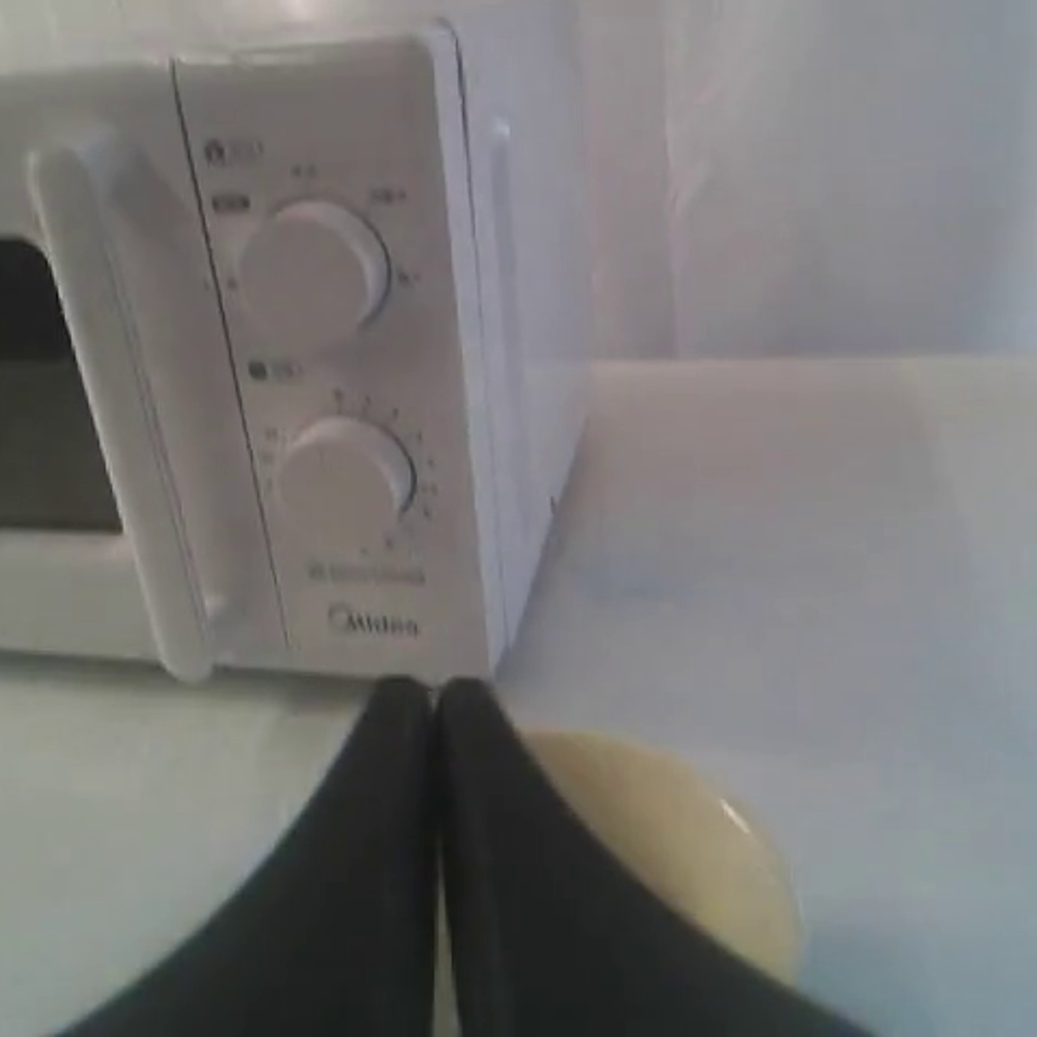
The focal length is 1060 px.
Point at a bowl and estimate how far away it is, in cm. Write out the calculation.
Position in the image: (677, 867)
Opposite edges: (544, 728), (801, 933)
Apparent span = √((801 - 544)² + (933 - 728)²) = 329 px
Physical span ≈ 9.0 cm
Distance from the camera = focal length · physical span / apparent span = 1060 · 9.0 / 329 = 29.0 cm
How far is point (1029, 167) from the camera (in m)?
0.71
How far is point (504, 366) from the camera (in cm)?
39.9
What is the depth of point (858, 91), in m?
0.70
